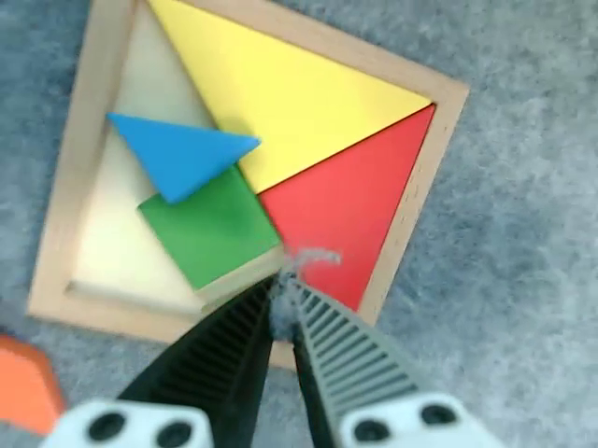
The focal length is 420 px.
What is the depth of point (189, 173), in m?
0.131
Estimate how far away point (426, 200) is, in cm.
16.4
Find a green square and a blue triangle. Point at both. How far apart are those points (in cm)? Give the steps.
Green square: at (210, 229), depth ≈ 14.3 cm
Blue triangle: at (178, 154), depth ≈ 13.1 cm
Gap in the image plane ≈ 2.4 cm
Depth gap = 14.3 - 13.1 = 1.2 cm
Distance = √(gap in the image plane² + depth gap²) = √(2.4² + 1.2²) = 2.7 cm
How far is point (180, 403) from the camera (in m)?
0.082
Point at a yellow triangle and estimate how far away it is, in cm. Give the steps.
Position in the image: (291, 93)
Edge pixels: (243, 172), (293, 45)
Apparent size = √((293 - 243)² + (172 - 45)²) = 136 px
Real size ≈ 4.4 cm
Distance = focal length · real size / apparent size = 420 · 4.4 / 136 = 13.6 cm
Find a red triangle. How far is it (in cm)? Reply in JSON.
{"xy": [350, 225], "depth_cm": 15.3}
